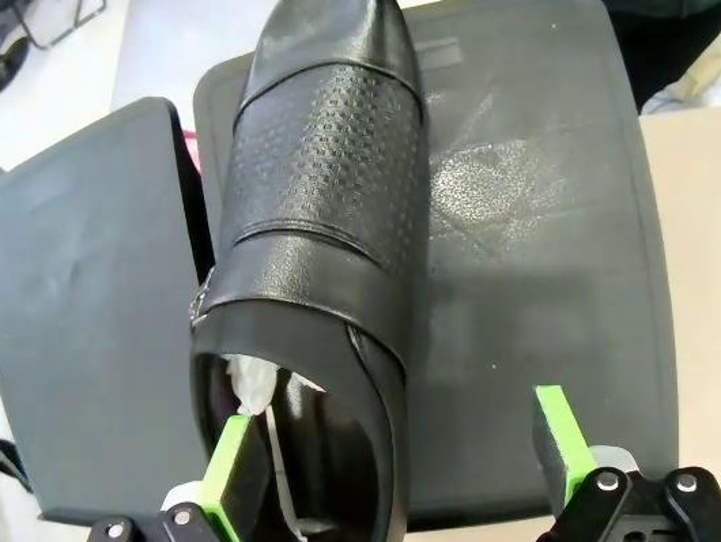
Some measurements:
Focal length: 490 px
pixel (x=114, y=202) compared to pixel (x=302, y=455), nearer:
Pixel (x=302, y=455).
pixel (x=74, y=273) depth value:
26.8 centimeters.
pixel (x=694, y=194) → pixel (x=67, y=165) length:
40.1 centimeters.
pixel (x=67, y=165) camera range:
26.6 centimeters.
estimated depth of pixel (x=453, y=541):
27.5 centimeters.
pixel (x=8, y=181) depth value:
28.3 centimeters.
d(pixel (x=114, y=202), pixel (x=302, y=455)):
17.4 centimeters.
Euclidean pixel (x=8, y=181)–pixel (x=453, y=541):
38.5 centimeters.
